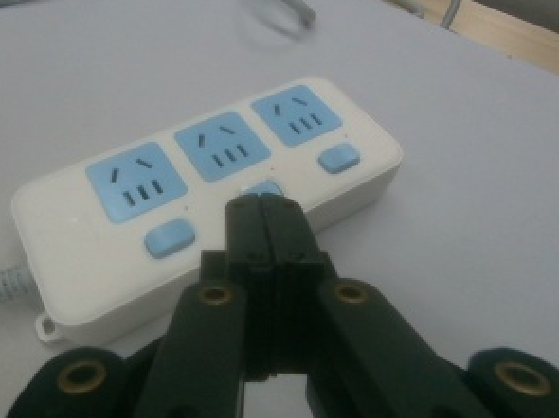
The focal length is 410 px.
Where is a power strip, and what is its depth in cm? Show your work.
Location: (118, 218)
Endpoints: (34, 275), (388, 136)
Apparent size = sqrt((388 - 34)^2 + (275 - 136)^2) = 380 px
Real size ≈ 16.3 cm
Distance = focal length * real size / apparent size = 410 * 16.3 / 380 = 17.6 cm
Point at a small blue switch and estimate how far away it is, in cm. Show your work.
Location: (171, 235)
Endpoints: (147, 249), (192, 227)
Apparent size = sqrt((192 - 147)^2 + (249 - 227)^2) = 50 px
Real size ≈ 1.9 cm
Distance = focal length * real size / apparent size = 410 * 1.9 / 50 = 15.6 cm
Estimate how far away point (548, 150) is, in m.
0.232
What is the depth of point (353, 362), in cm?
5.8
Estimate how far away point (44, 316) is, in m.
0.165
